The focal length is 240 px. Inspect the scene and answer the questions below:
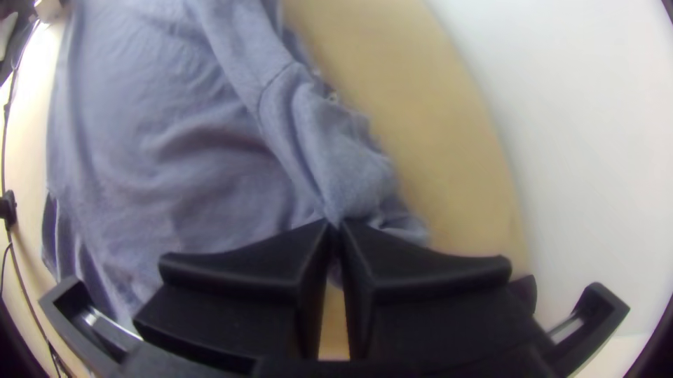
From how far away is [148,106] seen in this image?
0.170 meters

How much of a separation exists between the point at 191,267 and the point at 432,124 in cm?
29.6

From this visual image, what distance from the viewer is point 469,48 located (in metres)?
0.476

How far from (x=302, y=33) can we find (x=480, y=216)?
0.328 m

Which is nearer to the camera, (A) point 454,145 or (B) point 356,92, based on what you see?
(B) point 356,92

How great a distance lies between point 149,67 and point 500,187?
1.609ft

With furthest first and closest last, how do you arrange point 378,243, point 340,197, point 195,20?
point 195,20 > point 340,197 > point 378,243

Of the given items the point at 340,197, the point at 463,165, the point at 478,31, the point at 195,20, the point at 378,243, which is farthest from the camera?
the point at 478,31

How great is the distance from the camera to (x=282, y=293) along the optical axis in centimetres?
3.7

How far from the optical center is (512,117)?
0.441 meters

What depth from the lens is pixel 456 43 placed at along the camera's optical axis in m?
0.501

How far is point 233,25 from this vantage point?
165 millimetres

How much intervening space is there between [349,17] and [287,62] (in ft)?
0.622

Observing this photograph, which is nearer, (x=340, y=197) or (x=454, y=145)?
(x=340, y=197)

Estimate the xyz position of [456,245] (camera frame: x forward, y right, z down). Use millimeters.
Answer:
(258, 146, 105)

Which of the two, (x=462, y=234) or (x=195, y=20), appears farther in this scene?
(x=462, y=234)

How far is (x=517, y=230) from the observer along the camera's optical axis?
31.6 cm

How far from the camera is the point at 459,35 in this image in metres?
0.484

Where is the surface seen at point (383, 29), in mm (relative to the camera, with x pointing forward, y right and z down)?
(296, 64, -182)

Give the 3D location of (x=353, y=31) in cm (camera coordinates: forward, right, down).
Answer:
(27.5, 2.1, -16.4)

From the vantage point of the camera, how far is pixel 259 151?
197mm

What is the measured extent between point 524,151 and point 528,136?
0.126 feet

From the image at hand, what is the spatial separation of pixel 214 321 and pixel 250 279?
1.1 cm
